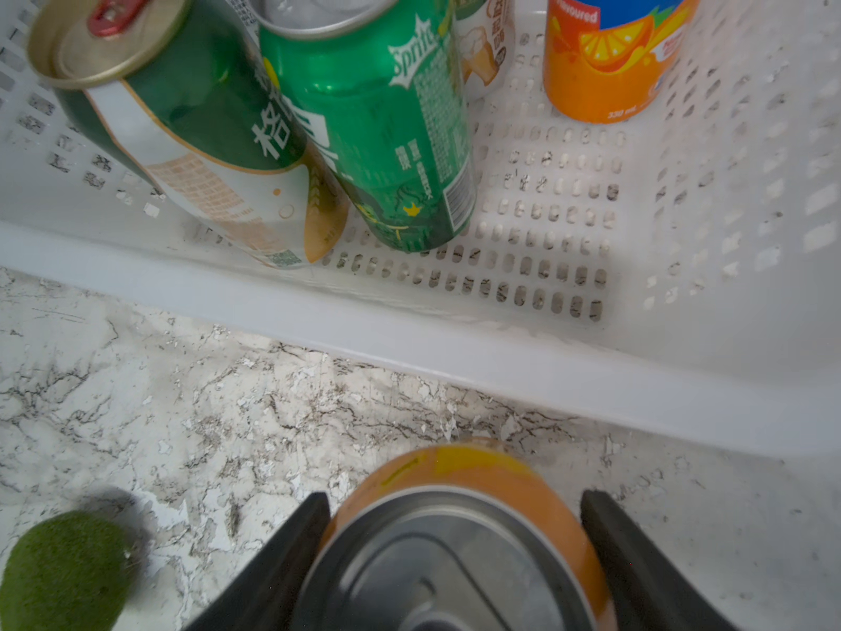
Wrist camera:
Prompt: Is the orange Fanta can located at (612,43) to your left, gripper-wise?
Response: Nope.

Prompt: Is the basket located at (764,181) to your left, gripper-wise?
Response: Nope.

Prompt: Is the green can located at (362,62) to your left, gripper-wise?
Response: Yep.

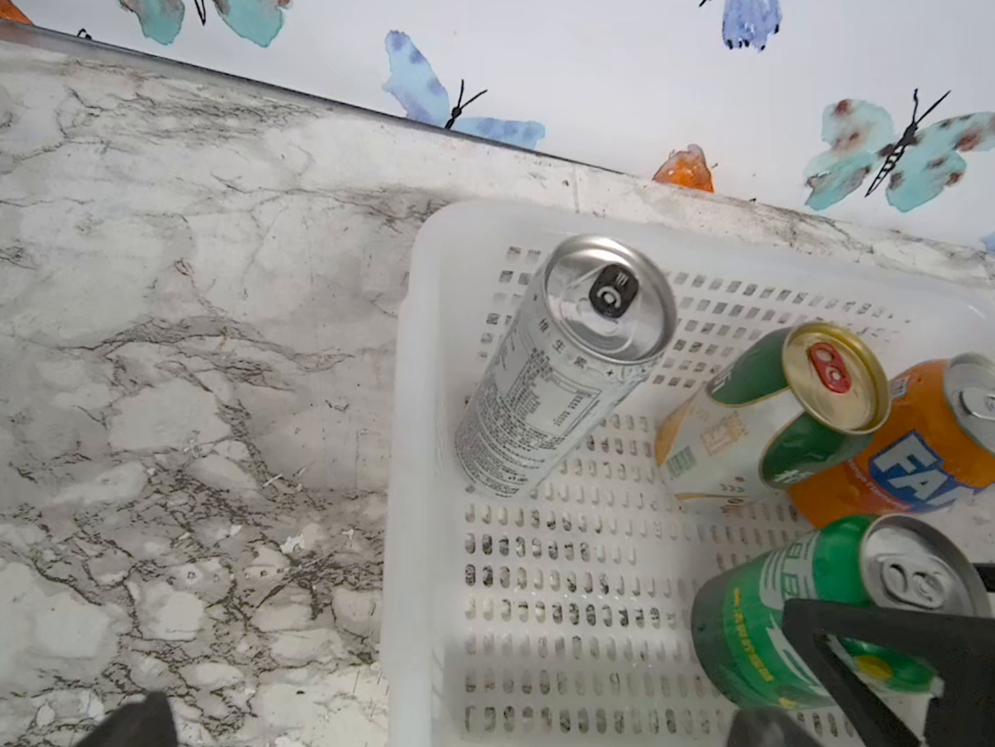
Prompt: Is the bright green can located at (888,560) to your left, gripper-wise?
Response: Nope.

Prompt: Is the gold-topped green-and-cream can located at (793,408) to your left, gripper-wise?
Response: Nope.

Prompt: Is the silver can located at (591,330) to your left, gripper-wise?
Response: Nope.

